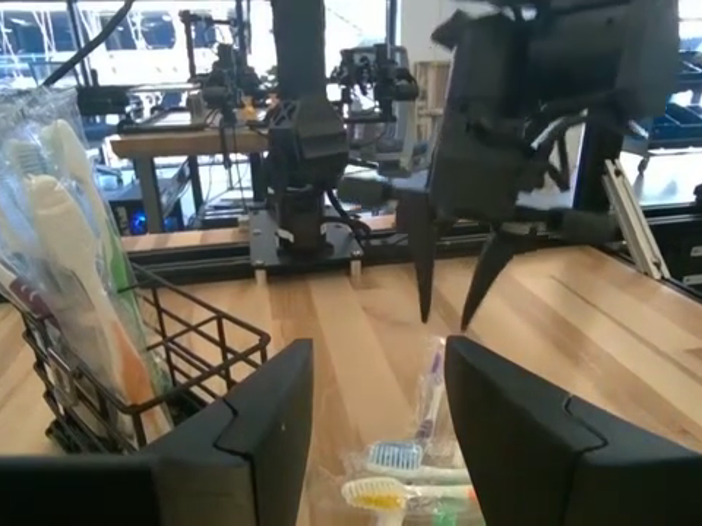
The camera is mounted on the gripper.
How far off is pixel (325, 484) from whoever took this picture?
=> Roughly 0.269 m from the viewpoint.
How far does the camera sit from pixel (477, 455)?
=> 0.088 m.
Please estimate how far pixel (421, 247) lies from pixel (477, 455).
=> I get 0.251 m.
I want to know how far pixel (342, 349) is from pixel (660, 354).
=> I get 0.256 m.
closer one? pixel (421, 247) / pixel (342, 349)
=> Pixel (421, 247) sits closer.
Estimate depth: pixel (660, 354).
=> Roughly 0.382 m.
